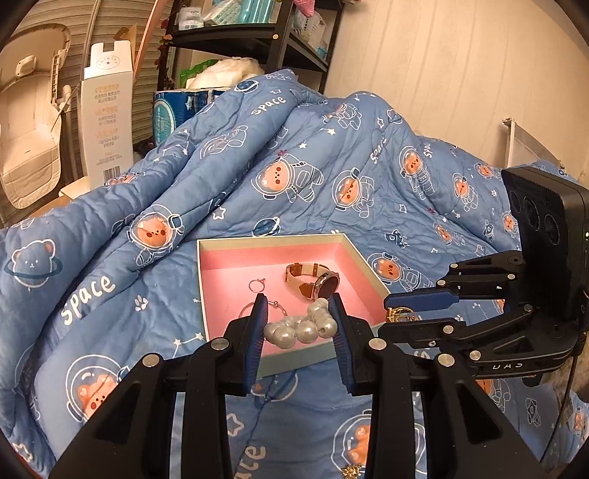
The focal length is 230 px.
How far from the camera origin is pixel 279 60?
52.4cm

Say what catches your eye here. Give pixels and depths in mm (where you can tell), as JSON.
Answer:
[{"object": "pearl bracelet", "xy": [301, 330]}, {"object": "tall white carton", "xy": [105, 119]}, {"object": "rose-gold watch", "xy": [313, 279]}, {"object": "open box", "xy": [267, 240], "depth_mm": 283}, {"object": "blue space-bear quilt", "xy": [336, 153], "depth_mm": 375}, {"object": "gold ornament", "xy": [400, 315], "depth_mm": 161}]

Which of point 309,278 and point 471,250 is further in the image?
point 471,250

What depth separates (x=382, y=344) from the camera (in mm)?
77

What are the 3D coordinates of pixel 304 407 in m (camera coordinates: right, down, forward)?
(0.009, 0.149, 0.169)

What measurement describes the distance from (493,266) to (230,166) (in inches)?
13.16

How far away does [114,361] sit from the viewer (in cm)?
13.8

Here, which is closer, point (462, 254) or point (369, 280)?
point (369, 280)

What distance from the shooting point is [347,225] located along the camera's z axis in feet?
1.381

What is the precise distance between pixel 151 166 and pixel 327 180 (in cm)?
29.0

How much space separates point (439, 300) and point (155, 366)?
7.16 inches

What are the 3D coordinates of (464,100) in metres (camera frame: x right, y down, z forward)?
(1.000, -0.819, 0.921)

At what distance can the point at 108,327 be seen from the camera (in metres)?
0.157

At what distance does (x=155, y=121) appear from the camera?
1.484 ft

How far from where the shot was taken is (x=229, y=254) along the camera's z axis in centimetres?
27.7

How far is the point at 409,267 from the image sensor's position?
14.54 inches

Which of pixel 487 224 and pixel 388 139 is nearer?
pixel 388 139

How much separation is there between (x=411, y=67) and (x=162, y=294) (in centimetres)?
150.4
